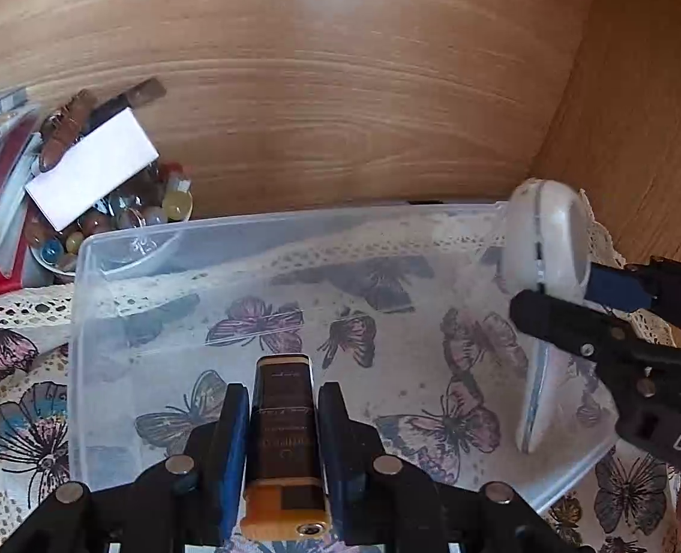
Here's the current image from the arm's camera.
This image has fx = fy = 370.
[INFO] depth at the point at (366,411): 18 cm
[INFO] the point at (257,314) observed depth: 21 cm
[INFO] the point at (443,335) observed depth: 24 cm
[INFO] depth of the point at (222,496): 6 cm
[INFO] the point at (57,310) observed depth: 15 cm
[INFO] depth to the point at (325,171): 31 cm
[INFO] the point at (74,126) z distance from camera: 14 cm
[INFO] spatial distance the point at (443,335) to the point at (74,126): 25 cm
